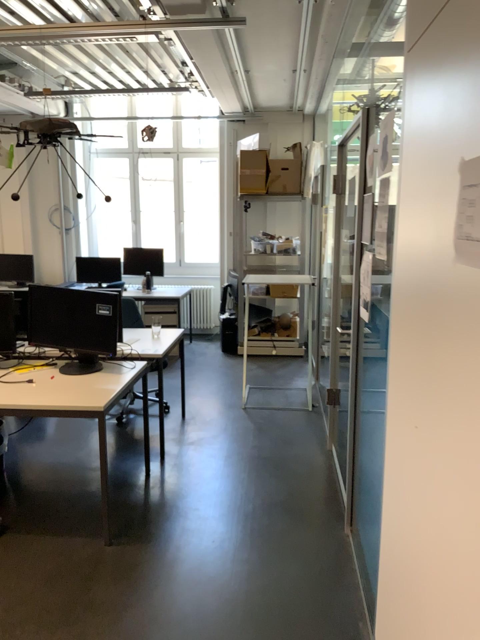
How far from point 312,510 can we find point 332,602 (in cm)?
74

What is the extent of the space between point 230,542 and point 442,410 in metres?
1.80

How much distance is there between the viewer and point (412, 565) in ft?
4.71

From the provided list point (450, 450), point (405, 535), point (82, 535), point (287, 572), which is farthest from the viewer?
point (82, 535)

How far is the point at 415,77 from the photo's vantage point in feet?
4.88

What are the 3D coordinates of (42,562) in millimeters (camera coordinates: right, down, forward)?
(-918, 1166, 2500)

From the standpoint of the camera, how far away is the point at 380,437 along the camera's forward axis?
2.17 meters

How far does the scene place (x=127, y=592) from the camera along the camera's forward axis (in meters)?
2.31

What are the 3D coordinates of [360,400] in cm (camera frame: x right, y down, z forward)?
(57, 41, 253)

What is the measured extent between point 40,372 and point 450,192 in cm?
251

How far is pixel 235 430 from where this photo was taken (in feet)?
13.4

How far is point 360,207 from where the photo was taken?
2.51 m

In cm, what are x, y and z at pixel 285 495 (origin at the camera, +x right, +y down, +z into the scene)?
(27, 106, 313)

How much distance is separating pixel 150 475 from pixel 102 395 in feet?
3.02

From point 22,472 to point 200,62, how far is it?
3.26 m

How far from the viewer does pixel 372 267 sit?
232 centimetres

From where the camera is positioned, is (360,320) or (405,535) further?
(360,320)

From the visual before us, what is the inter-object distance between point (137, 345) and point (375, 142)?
2.16 m

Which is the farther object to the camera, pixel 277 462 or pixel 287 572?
pixel 277 462

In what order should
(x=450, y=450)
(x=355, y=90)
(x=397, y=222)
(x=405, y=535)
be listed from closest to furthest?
(x=450, y=450), (x=405, y=535), (x=397, y=222), (x=355, y=90)

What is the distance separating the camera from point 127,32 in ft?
11.3

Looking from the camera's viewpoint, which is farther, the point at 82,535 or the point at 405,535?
the point at 82,535

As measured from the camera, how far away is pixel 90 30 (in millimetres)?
3438
